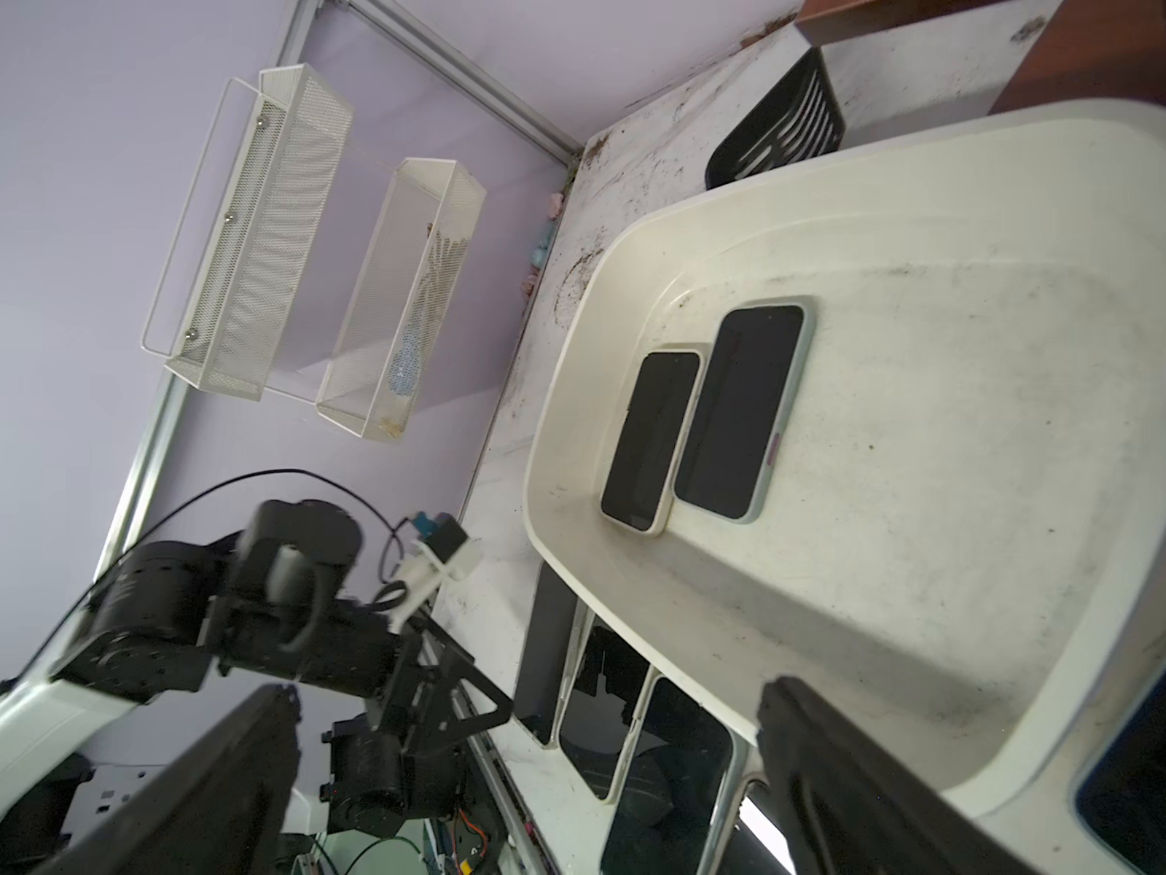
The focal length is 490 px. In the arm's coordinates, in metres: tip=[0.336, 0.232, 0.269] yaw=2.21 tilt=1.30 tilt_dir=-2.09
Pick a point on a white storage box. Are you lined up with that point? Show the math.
White storage box: at (778, 190)
Spot straight below the gripper: (993, 766)
Error right in the image ~ 0.038 m (measured in the arm's xy plane; from this camera angle, the point appears left of the landing spot)
Error up in the image ~ 0.283 m
Image right, in the arm's axes = (cos(yaw), sin(yaw)) = (cos(2.21), sin(2.21)) = (-0.597, 0.803)
Image up, in the arm's axes = (-sin(yaw), cos(yaw)) = (-0.803, -0.597)
Move = error right * image right + error up * image up = 0.038 * (-0.597, 0.803) + 0.283 * (-0.803, -0.597) = (-0.250, -0.138) m
New position = tip + move = (0.336, 0.232) + (-0.250, -0.138) = (0.086, 0.094) m
Distance to move = sqrt((-0.250)**2 + (-0.138)**2) = 0.286 m
Lined up (within 0.02 m)? 0.286 >= 0.02, so no
